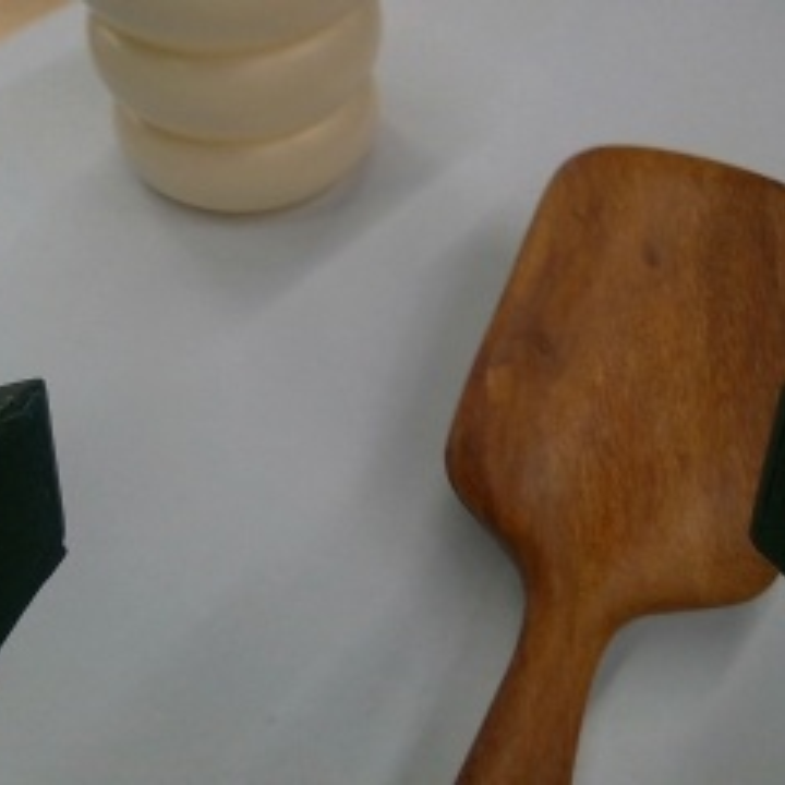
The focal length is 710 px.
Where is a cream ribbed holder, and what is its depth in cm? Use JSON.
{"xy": [237, 73], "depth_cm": 22.5}
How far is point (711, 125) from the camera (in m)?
0.30
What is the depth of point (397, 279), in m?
0.26
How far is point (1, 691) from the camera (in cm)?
18.4
